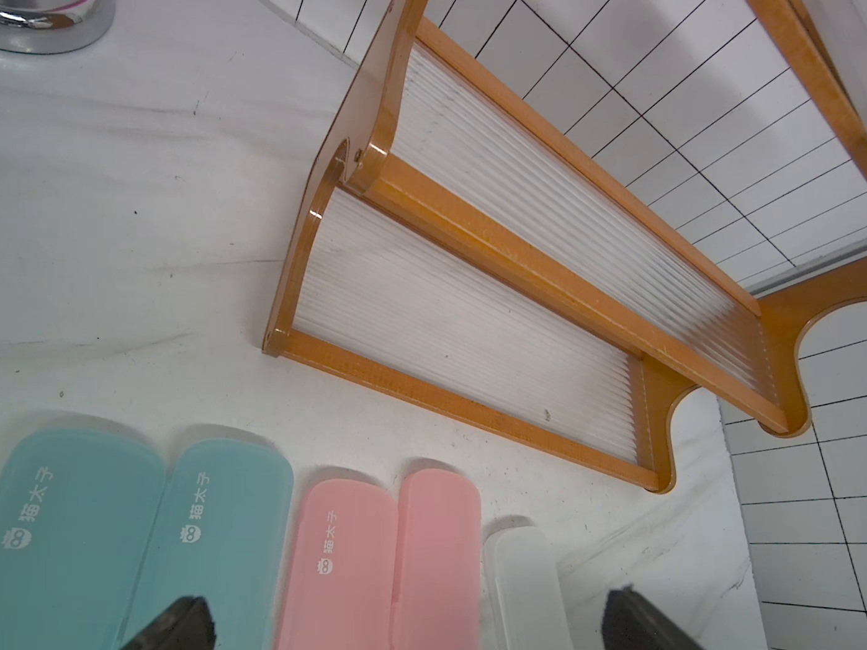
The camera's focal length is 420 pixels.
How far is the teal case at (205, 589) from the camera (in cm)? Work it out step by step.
Real size: about 7.6 cm
Edges: (140, 576), (272, 604)
Size in pixels = sqrt((272 - 140)^2 + (604 - 576)^2) = 135 px
Distance = focal length * real size / size in pixels = 420 * 7.6 / 135 = 23.6 cm
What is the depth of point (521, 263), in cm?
25.6
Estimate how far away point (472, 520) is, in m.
0.358
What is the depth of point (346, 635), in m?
0.277
